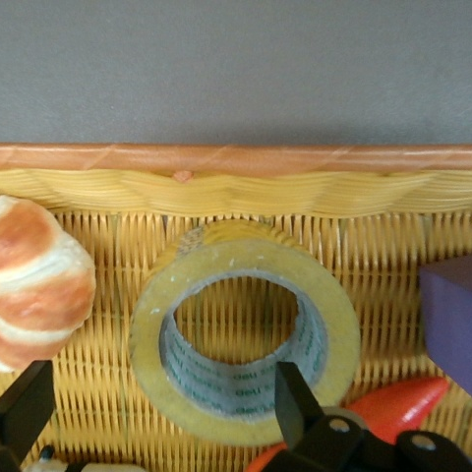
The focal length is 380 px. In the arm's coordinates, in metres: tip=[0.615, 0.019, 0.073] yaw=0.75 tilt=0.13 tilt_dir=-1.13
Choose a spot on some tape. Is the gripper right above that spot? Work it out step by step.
Tape: pixel (155, 364)
Going straight down, the gripper lands at: (171, 339)
Error right in the image ≈ -0.007 m
Error up in the image ≈ -0.006 m
Image right, in the arm's axes = (cos(yaw), sin(yaw)) = (cos(0.75), sin(0.75)) = (0.732, 0.682)
Image up, in the arm's axes = (-sin(yaw), cos(yaw)) = (-0.682, 0.732)
Move = error right · image right + error up · image up = -0.007 · (0.732, 0.682) + (-0.006) · (-0.682, 0.732) = (-0.001, -0.009) m
Target = tip + move = (0.615, 0.019) + (-0.001, -0.009) = (0.614, 0.010) m
Distance to move = √((-0.001)² + (-0.009)²) = 0.009 m
Lined up (within 0.02 m)? 0.009 < 0.02, so yes
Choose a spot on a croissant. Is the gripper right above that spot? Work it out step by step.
Croissant: pixel (19, 279)
Going straight down, the gripper lands at: (171, 339)
Error right in the image ≈ -0.071 m
Error up in the image ≈ 0.040 m
Image right, in the arm's axes = (cos(yaw), sin(yaw)) = (cos(0.75), sin(0.75)) = (0.732, 0.682)
Image up, in the arm's axes = (-sin(yaw), cos(yaw)) = (-0.682, 0.732)
Move = error right · image right + error up · image up = -0.071 · (0.732, 0.682) + 0.040 · (-0.682, 0.732) = (-0.079, -0.019) m
Target = tip + move = (0.615, 0.019) + (-0.079, -0.019) = (0.536, 0.000) m
Distance to move = √((-0.079)² + (-0.019)²) = 0.081 m
Lined up (within 0.02 m)? 0.081 ≥ 0.02, so no
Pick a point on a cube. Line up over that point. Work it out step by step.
Cube: pixel (465, 324)
Going straight down, the gripper lands at: (171, 339)
Error right in the image ≈ 0.145 m
Error up in the image ≈ 0.014 m
Image right, in the arm's axes = (cos(yaw), sin(yaw)) = (cos(0.75), sin(0.75)) = (0.732, 0.682)
Image up, in the arm's axes = (-sin(yaw), cos(yaw)) = (-0.682, 0.732)
Move = error right · image right + error up · image up = 0.145 · (0.732, 0.682) + 0.014 · (-0.682, 0.732) = (0.097, 0.109) m
Target = tip + move = (0.615, 0.019) + (0.097, 0.109) = (0.712, 0.128) m
Distance to move = √(0.097² + 0.109²) = 0.146 m
Already lined up (within 0.02 m)? 0.146 ≥ 0.02, so no
